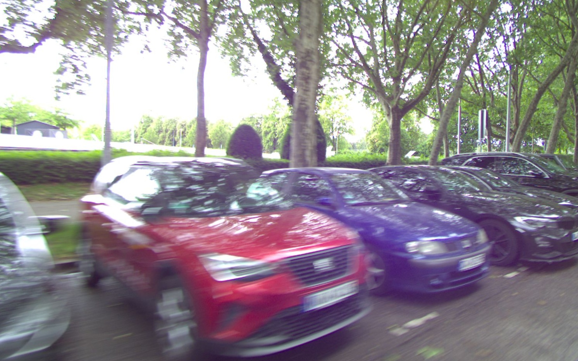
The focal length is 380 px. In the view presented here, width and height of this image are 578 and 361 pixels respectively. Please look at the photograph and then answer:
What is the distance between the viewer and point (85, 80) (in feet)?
56.2

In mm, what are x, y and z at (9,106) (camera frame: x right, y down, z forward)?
(-43280, -11129, 59601)

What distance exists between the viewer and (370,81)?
28.6 m

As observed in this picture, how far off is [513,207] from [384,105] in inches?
810

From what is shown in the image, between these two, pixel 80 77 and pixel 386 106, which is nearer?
pixel 80 77

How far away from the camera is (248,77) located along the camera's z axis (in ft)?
82.6

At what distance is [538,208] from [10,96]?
70.4 metres

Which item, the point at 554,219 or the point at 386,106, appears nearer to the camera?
the point at 554,219

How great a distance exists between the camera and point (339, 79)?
102 feet

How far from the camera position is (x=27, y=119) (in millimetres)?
61912

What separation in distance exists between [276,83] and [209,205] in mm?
15460

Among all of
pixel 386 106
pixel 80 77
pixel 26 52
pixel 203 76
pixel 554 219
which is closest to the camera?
pixel 554 219

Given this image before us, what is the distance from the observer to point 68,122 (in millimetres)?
58279

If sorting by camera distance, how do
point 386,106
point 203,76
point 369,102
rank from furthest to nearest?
point 369,102, point 386,106, point 203,76

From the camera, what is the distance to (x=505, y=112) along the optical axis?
1491 inches

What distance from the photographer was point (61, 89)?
17.6m

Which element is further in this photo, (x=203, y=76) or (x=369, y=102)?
(x=369, y=102)

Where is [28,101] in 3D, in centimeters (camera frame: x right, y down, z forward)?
(-3959, -1160, 5824)

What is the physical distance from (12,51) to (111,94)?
2978mm

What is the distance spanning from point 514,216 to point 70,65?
17.4m

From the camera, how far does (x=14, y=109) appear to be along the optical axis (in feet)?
188

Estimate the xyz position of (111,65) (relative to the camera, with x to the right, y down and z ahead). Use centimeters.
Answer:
(-614, -382, 1321)

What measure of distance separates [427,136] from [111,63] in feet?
220
